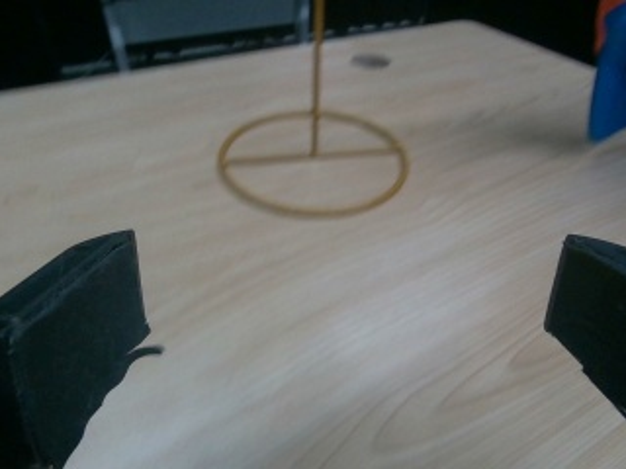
the surface at <527, 28> depth from viewpoint - 128.5 centimetres
nearer of the surface at <580, 141> and the surface at <313, 321> - the surface at <313, 321>
proximity winner the surface at <396, 278> vs the surface at <218, 53> - the surface at <396, 278>
the surface at <77, 155> depth from viewpoint - 35.7 centimetres
the surface at <597, 423> distance from viewpoint - 20.3 centimetres
the surface at <597, 423> / the surface at <396, 278> distance - 12.3 centimetres
the surface at <527, 28> → the surface at <77, 155> length - 137.4 centimetres
